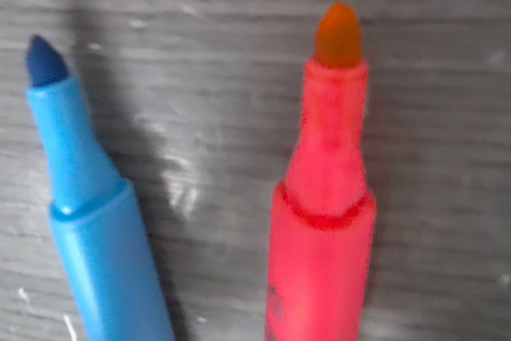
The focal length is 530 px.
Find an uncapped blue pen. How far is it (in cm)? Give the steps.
Pixel: (124, 320)
Endpoints: (85, 329), (167, 305)
Apparent span = √((167 - 85)² + (329 - 305)²) = 85 px
Real span ≈ 1.5 cm
Distance = focal length × real span / apparent span = 530 × 1.5 / 85 = 9.4 cm
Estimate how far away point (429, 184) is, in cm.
7.9
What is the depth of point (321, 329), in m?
0.080
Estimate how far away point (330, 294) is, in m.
0.077
